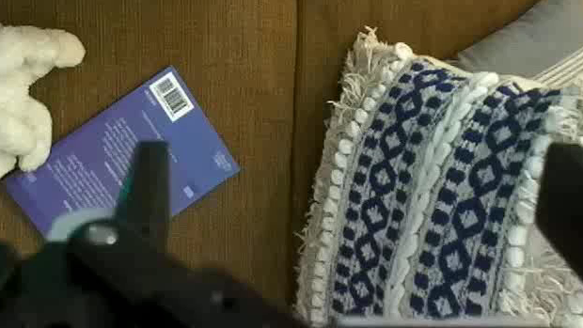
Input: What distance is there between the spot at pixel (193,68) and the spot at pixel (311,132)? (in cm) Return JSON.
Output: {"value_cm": 18.3}
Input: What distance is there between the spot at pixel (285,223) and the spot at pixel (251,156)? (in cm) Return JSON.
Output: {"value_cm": 10.6}
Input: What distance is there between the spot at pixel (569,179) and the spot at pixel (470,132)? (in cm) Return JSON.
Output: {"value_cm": 55.4}
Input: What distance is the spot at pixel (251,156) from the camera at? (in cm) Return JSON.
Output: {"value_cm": 85.6}
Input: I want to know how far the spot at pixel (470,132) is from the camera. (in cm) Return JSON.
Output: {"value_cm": 69.6}
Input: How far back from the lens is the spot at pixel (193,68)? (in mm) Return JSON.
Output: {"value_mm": 790}
